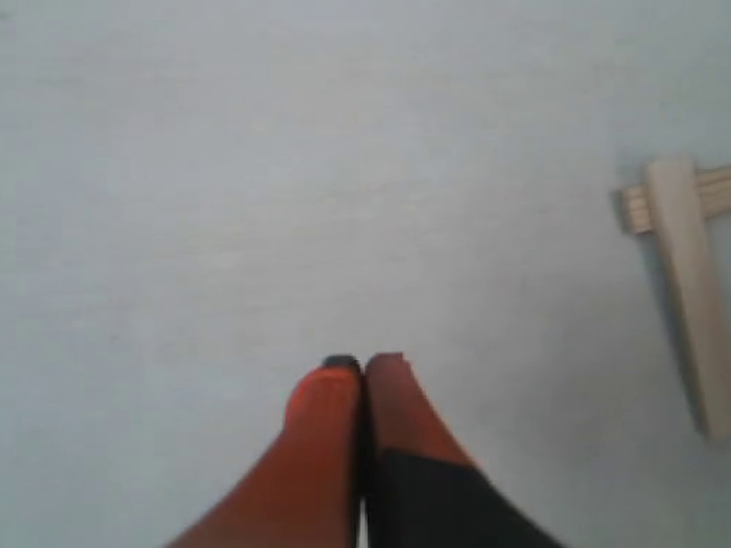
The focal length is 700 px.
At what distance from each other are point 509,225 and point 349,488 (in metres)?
0.20

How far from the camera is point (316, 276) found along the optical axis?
0.25 metres

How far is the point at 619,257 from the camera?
28.2cm

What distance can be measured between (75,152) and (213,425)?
100mm

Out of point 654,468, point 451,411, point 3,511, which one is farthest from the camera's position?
point 654,468

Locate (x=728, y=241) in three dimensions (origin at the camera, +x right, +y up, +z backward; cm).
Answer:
(15.1, 1.4, -29.7)

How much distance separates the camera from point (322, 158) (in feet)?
0.82

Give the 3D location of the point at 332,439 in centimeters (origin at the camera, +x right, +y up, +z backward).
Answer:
(-0.4, -2.0, -8.9)

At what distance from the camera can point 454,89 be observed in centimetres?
26.4

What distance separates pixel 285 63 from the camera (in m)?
0.25

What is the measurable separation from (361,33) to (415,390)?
184 mm

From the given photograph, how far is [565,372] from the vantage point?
27.4 cm

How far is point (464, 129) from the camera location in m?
0.27

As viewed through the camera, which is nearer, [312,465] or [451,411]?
[312,465]

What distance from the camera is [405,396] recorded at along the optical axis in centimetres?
10.1

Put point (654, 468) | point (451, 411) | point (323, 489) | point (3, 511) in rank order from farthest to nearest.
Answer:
1. point (654, 468)
2. point (451, 411)
3. point (3, 511)
4. point (323, 489)

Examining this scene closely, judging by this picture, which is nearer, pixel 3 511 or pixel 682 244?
pixel 3 511

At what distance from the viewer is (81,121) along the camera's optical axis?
0.23m

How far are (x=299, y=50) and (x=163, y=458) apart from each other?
14.6 centimetres

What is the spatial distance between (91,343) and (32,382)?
20 mm

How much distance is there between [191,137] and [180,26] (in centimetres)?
3.8

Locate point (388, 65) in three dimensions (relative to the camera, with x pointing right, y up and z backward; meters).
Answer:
(0.009, 0.077, -0.257)

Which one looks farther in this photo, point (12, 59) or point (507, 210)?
point (507, 210)
